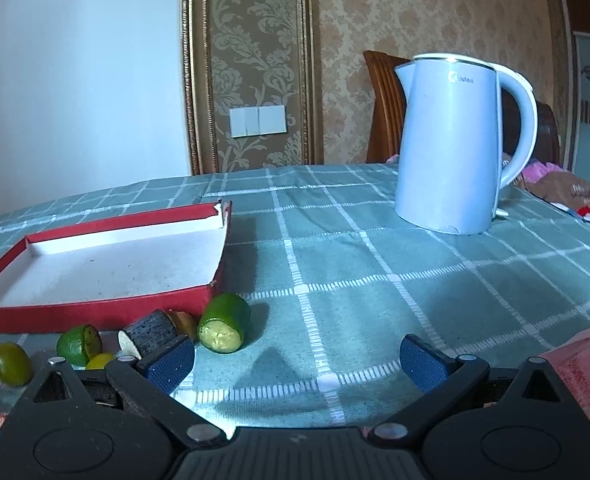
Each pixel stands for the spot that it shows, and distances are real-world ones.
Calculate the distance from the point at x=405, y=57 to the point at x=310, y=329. It comes to 125.7 cm.
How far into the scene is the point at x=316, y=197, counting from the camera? Somewhere near 50.5 cm.
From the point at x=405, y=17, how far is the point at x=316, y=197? That's roughly 107.3 cm.
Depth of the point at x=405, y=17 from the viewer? Maybe 101.6 cm.
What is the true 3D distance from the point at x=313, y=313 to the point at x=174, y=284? I'd say 13.6 cm.
